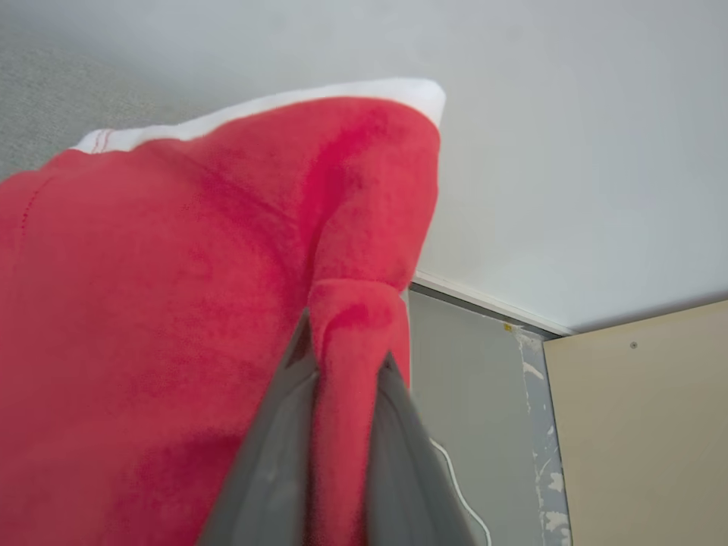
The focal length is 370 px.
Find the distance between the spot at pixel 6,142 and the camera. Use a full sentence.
The depth at the spot at pixel 6,142 is 18.0 cm.
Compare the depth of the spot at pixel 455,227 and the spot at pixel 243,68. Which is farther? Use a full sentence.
Of the two, the spot at pixel 455,227 and the spot at pixel 243,68, the farther is the spot at pixel 455,227.
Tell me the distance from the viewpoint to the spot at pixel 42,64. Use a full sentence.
Measured from the camera, the spot at pixel 42,64 is 21.3 cm away.
